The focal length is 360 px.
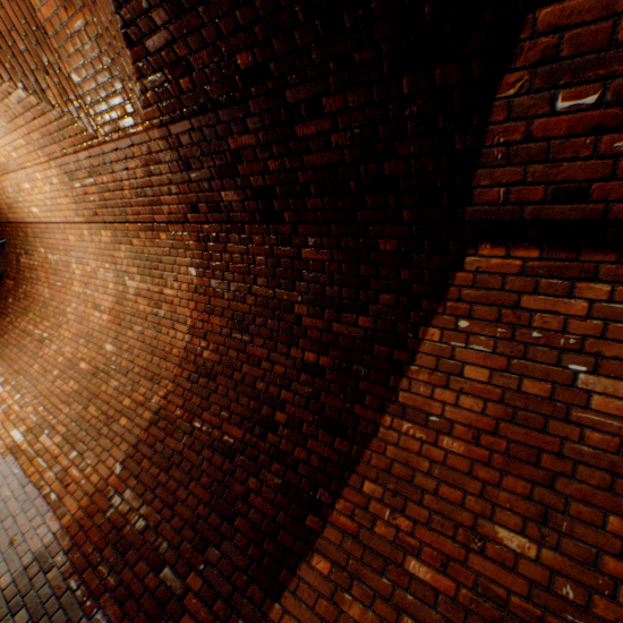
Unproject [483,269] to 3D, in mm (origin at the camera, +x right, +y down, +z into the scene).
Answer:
(977, -240, 2072)

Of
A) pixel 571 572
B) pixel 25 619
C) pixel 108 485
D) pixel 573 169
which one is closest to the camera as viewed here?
pixel 573 169

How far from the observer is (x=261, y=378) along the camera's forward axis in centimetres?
326

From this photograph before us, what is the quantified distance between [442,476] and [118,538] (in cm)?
270

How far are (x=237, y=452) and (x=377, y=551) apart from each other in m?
1.41

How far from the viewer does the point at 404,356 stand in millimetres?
2462

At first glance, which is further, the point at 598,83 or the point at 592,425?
the point at 592,425

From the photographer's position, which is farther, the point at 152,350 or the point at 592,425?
the point at 152,350

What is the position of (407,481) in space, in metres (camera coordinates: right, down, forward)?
(0.62, 1.10, 2.31)

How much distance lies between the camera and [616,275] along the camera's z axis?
1707mm

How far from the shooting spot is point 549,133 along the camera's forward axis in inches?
59.7

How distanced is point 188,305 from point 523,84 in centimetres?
350

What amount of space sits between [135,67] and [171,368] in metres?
2.80

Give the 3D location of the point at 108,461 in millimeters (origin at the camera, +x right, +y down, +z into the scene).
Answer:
(-2105, 1556, 3710)

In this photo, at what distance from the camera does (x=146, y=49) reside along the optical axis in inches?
99.7

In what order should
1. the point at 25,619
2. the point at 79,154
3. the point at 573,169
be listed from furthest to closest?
the point at 79,154 → the point at 25,619 → the point at 573,169

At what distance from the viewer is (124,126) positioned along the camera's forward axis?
3.42 m

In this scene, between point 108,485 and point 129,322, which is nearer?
point 108,485

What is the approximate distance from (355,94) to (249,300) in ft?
6.55

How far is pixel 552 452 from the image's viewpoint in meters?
1.92

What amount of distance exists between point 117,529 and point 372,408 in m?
2.46

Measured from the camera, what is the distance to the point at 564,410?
191 cm

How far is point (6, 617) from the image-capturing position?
273 centimetres
